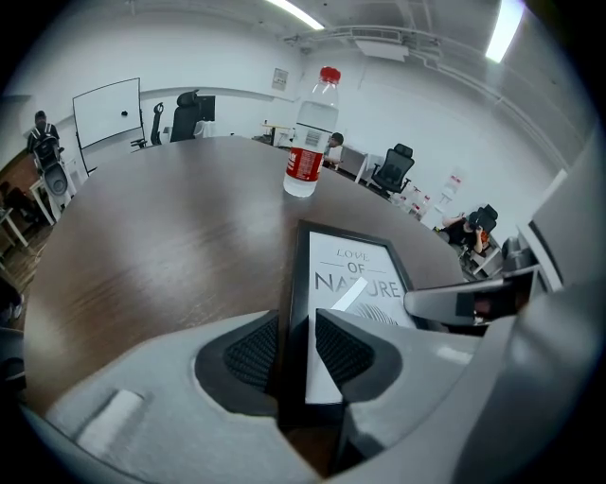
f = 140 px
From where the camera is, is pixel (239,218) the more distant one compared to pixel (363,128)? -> No
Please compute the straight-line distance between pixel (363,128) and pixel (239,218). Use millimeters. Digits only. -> 3614
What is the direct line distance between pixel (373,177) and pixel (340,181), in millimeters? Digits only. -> 2289
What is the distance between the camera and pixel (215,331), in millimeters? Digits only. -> 68
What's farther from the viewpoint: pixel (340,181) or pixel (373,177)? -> pixel (373,177)
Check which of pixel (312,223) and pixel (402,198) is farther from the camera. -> pixel (402,198)
